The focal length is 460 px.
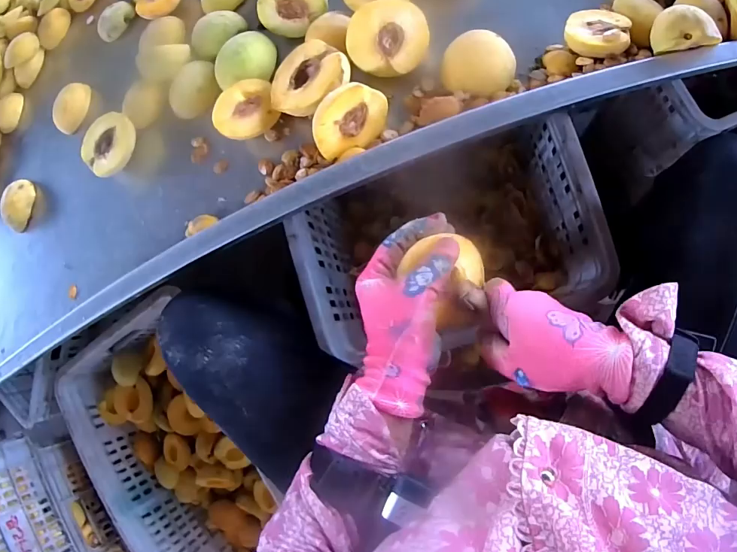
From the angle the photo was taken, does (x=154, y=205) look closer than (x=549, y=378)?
No

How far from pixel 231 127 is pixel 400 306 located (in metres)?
0.245

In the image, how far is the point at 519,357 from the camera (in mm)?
304

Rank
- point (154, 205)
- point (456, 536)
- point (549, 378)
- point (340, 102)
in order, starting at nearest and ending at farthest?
1. point (456, 536)
2. point (549, 378)
3. point (340, 102)
4. point (154, 205)

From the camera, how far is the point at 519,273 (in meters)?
0.677

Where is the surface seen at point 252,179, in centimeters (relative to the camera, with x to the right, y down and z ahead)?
(-11.8, -9.4, 44.4)

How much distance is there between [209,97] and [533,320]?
0.391 meters

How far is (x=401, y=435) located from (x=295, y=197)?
0.676 feet

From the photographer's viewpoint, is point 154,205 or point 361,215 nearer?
point 154,205

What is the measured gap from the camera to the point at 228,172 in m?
0.456

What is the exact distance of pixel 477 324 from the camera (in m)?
0.346

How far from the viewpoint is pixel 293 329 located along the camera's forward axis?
19.14 inches

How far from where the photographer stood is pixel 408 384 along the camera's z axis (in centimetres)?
32.0

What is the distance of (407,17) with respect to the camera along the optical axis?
377 mm

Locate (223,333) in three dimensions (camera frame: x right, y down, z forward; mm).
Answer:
(-128, 49, 392)

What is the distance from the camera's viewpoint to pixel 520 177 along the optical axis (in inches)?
28.45

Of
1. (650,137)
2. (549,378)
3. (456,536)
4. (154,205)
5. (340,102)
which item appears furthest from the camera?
(650,137)

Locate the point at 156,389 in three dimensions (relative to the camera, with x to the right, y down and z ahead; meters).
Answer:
(-0.371, 0.186, 0.720)

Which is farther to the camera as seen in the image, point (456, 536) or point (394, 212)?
point (394, 212)

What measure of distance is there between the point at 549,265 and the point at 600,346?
0.443 metres

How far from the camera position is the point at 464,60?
14.55 inches

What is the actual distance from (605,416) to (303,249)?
0.384 metres

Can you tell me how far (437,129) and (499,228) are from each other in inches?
14.85
